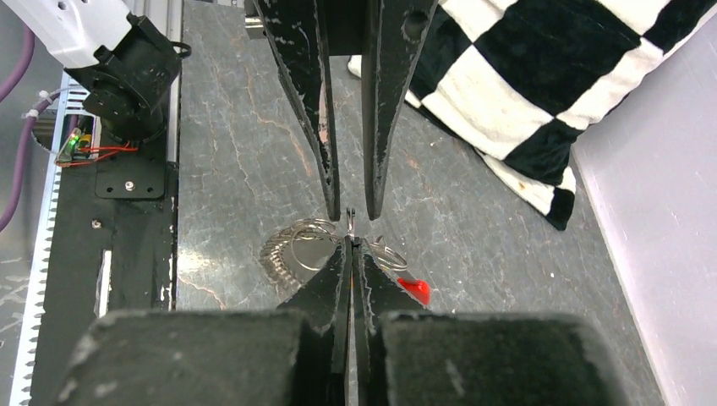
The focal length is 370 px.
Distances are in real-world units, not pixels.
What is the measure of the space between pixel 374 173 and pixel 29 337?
0.40 metres

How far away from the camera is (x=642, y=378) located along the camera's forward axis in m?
0.57

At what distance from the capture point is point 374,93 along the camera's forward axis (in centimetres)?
12.7

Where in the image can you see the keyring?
[280, 256]

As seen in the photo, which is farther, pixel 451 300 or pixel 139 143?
pixel 451 300

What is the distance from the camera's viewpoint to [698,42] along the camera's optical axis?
55.6 centimetres

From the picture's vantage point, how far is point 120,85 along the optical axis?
0.33 metres

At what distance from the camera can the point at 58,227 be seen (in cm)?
38.0

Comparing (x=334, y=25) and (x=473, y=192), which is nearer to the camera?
(x=334, y=25)

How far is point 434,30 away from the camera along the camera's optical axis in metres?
0.56

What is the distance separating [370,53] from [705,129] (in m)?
0.68

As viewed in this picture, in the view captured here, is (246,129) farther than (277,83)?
No

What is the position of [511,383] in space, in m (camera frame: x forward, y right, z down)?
(0.030, 0.013, 0.015)

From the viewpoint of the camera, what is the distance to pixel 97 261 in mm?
382

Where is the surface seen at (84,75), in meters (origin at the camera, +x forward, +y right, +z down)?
(0.328, -0.247, -0.116)

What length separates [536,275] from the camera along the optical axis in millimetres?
575

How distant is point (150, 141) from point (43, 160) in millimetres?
108

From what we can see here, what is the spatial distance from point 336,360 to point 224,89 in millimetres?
528
